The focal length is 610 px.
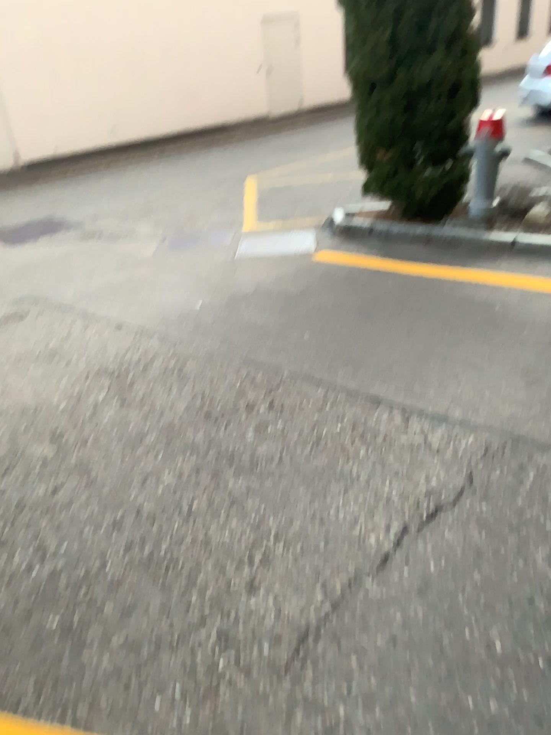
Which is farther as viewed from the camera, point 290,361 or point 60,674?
point 290,361

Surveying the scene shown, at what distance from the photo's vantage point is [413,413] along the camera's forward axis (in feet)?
9.12

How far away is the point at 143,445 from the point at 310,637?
1.32 m

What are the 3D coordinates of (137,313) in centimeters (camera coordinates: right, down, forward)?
(-100, -34, 446)

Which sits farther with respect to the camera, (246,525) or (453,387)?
(453,387)

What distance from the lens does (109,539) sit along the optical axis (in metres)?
2.26

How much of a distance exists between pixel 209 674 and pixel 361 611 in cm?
48

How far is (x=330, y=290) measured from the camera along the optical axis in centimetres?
442

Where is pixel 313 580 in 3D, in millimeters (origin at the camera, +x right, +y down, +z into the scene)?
(125, 715, 1971)

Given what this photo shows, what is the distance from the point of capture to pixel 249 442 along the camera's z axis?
273 centimetres

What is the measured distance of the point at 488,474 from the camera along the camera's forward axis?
2311 mm

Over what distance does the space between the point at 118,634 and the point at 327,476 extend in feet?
3.20

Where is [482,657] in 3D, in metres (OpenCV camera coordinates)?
(0.57, 0.81, 1.65)

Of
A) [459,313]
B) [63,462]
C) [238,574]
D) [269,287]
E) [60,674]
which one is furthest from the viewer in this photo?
[269,287]

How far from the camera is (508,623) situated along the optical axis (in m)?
1.74

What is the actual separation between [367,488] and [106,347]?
2.23 metres

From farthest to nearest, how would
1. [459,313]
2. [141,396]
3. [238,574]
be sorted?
[459,313], [141,396], [238,574]

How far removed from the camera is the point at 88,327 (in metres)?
4.32

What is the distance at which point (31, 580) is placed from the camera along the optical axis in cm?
213

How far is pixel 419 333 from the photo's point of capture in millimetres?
3576

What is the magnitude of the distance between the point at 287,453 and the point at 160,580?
2.60 ft

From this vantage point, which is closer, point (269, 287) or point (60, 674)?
point (60, 674)

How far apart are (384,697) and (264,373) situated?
1953 mm
